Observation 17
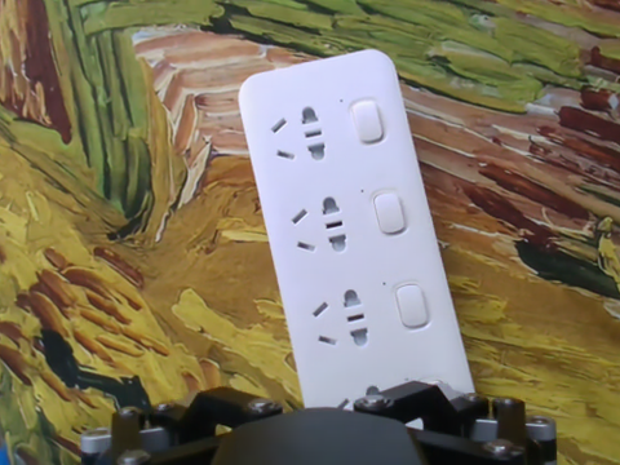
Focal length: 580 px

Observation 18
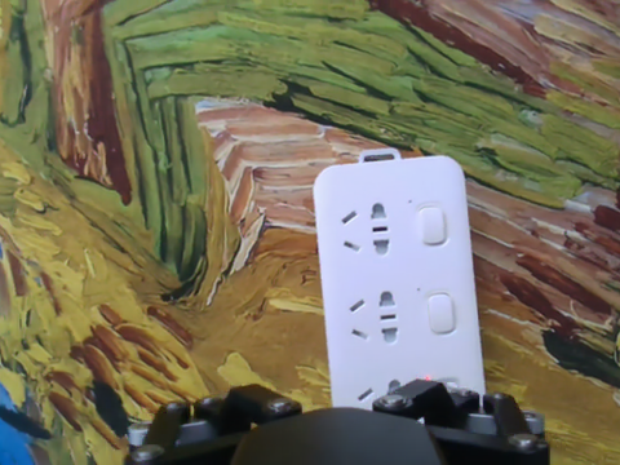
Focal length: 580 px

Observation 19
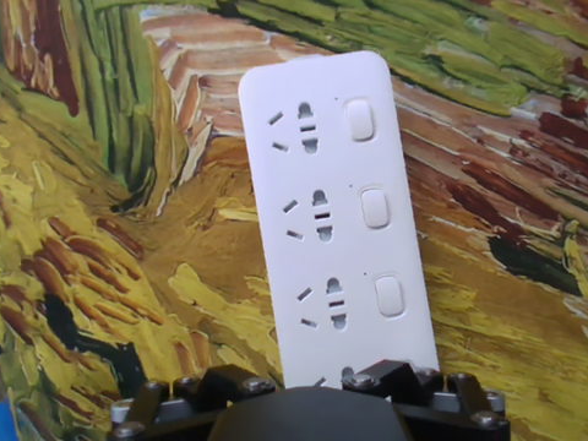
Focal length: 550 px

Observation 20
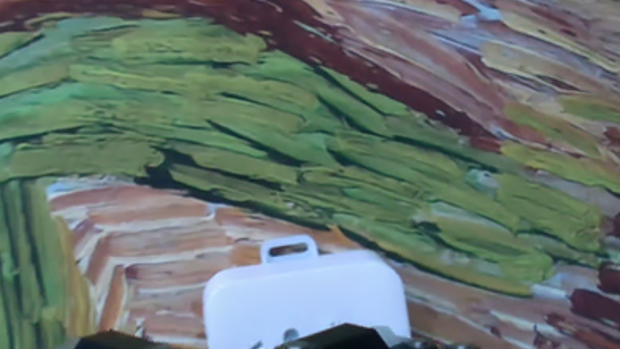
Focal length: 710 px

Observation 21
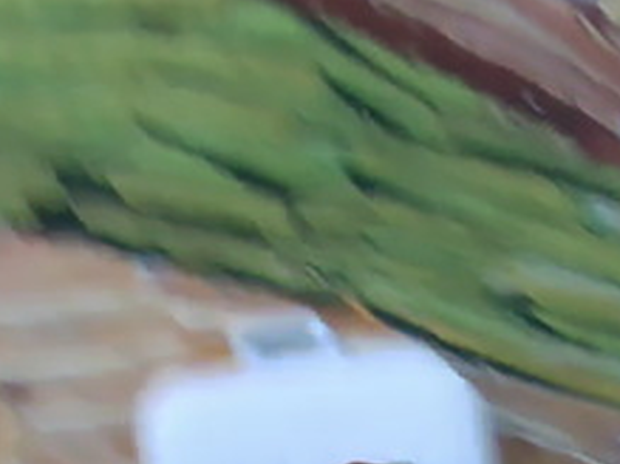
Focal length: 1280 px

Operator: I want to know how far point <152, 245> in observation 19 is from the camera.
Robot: 28 centimeters
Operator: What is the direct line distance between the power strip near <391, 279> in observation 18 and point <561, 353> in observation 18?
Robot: 11 centimeters
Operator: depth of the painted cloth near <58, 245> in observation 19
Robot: 28 centimeters
